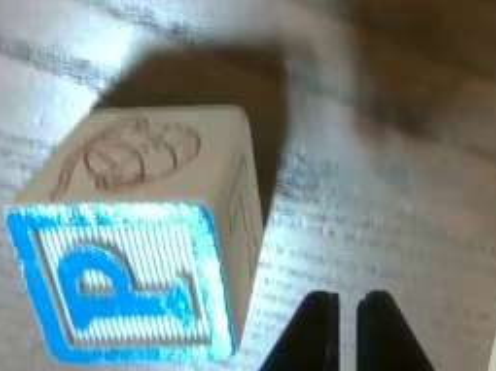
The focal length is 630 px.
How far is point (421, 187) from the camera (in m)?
0.118
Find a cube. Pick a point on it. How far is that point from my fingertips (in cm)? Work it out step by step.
Where the fingertips would meet: pixel (337, 324), depth ≈ 9.5 cm
Cube: pixel (133, 216), depth ≈ 8.6 cm
Forward = object depth − fingertip depth = 8.6 − 9.5 = -0.9 cm
Right of the fingertips ≈ -2.8 cm
Down from the fingertips ≈ -1.8 cm
Total distance = √(forward² + right² + down²) = √((-0.9)² + (-2.8)² + (-1.8)²) = 3.4 cm
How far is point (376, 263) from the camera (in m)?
0.126
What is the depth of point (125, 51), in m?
0.108
